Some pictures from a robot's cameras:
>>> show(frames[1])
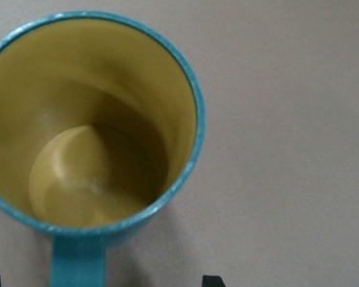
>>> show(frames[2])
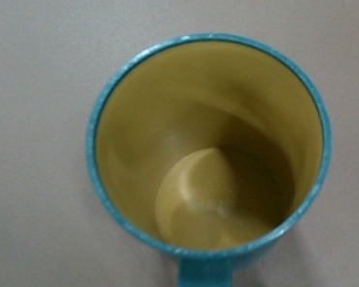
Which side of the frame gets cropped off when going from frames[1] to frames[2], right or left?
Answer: Right.
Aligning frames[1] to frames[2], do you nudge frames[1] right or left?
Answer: Right.
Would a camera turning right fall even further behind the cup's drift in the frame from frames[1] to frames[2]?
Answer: No.
